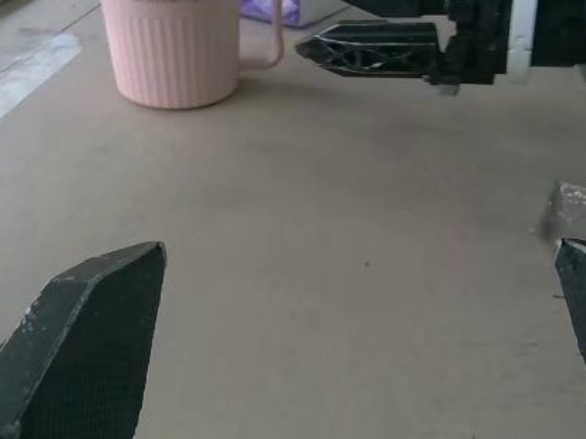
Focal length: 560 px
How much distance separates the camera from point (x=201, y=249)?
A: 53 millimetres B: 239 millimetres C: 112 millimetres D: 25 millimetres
B: 239 millimetres
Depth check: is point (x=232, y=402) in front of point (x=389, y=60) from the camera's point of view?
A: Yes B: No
A: Yes
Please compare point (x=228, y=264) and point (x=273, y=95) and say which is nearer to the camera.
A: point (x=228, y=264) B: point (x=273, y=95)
A: point (x=228, y=264)
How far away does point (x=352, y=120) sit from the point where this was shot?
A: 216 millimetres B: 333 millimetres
B: 333 millimetres
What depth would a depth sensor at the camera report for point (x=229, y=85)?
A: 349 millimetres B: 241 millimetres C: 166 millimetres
A: 349 millimetres
